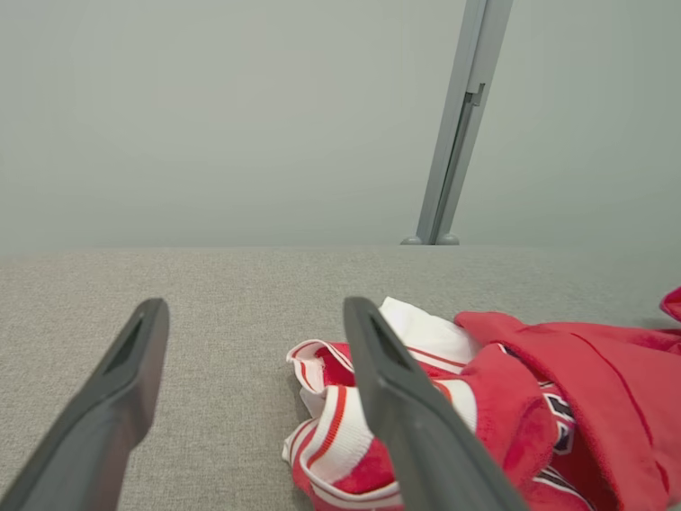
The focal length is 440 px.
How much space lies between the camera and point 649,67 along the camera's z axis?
0.78 metres

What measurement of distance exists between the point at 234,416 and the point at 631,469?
0.20m

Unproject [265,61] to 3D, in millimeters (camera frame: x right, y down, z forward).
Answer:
(-110, -286, 657)

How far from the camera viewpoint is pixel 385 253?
49.6 centimetres

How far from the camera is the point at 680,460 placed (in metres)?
0.24

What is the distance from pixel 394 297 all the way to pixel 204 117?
0.45 m

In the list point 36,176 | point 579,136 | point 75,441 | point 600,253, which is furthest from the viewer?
point 579,136

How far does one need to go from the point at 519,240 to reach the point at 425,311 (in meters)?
0.58

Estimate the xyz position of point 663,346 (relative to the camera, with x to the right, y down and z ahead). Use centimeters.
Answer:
(23.3, 6.7, 35.2)

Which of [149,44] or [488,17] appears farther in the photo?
[488,17]

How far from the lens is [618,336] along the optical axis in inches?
12.84

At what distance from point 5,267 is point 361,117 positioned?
54.3 centimetres

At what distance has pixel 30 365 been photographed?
0.923 feet

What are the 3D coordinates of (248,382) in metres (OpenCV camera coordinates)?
(-0.061, 0.086, 0.289)

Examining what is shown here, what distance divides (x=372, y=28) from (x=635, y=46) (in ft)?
1.36

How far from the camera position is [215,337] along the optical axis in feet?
1.07

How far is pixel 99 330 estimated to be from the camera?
0.32 meters

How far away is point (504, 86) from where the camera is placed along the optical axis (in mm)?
754

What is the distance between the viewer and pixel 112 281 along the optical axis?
1.286 feet

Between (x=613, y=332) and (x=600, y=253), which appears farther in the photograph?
(x=600, y=253)

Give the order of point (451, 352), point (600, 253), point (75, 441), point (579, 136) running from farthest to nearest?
point (579, 136) > point (600, 253) > point (451, 352) > point (75, 441)

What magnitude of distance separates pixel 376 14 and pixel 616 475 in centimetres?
63.5

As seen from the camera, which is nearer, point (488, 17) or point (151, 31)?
point (151, 31)
